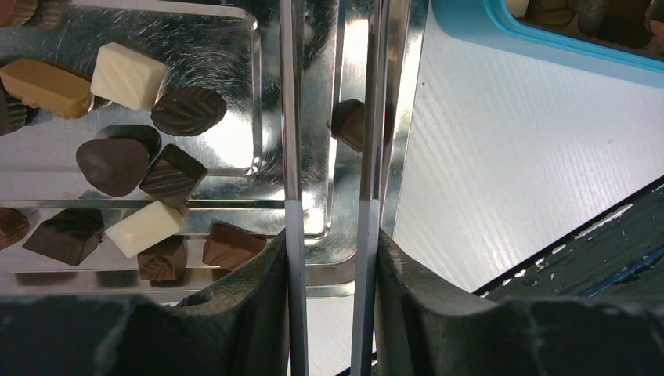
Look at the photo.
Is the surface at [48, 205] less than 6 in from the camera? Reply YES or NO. NO.
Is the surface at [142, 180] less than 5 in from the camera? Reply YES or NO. NO.
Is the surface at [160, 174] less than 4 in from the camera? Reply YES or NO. NO.
